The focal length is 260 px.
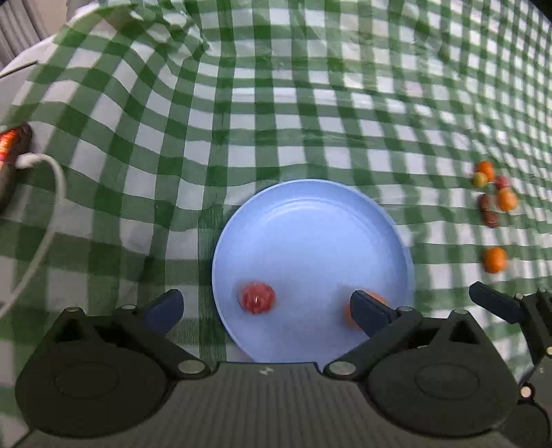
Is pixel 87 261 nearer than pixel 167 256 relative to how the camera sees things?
Yes

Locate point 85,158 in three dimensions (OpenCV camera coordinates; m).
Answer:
(-0.157, -0.062, 0.173)

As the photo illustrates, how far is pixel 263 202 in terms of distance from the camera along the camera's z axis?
258 mm

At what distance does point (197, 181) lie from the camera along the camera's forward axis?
0.274m

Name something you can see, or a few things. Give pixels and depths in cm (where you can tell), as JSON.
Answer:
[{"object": "white cable", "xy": [60, 186]}, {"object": "orange fruit", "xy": [347, 315]}, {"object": "light blue plate", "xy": [311, 224], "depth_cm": 26.7}, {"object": "red fruit", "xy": [258, 297], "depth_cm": 21.6}]

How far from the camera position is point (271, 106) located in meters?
0.333

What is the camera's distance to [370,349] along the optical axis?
67 millimetres

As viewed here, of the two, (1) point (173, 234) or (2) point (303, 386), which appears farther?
(1) point (173, 234)

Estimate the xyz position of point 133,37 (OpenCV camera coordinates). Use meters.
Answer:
(-0.165, -0.238, 0.215)

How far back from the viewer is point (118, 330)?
7.8cm

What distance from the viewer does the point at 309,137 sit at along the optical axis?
1.039 feet

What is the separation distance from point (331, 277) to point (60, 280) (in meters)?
0.239

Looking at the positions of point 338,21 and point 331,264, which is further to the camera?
point 338,21

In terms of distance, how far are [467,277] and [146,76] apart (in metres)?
0.476

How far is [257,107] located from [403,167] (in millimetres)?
219

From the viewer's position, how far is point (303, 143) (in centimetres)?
31.3

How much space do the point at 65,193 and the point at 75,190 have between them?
0.41 inches

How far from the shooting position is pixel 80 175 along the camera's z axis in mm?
167
